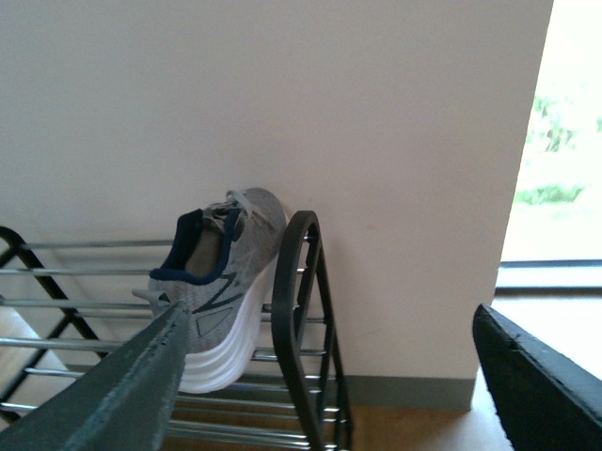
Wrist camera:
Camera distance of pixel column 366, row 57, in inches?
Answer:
14.7 inches
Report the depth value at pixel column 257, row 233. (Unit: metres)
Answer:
0.368 metres
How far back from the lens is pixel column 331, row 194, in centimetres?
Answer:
46.9 centimetres
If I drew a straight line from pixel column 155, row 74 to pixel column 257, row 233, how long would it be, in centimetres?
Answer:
21.4 centimetres
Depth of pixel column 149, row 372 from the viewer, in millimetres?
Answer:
75 millimetres
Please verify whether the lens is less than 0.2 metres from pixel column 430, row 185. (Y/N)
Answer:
N
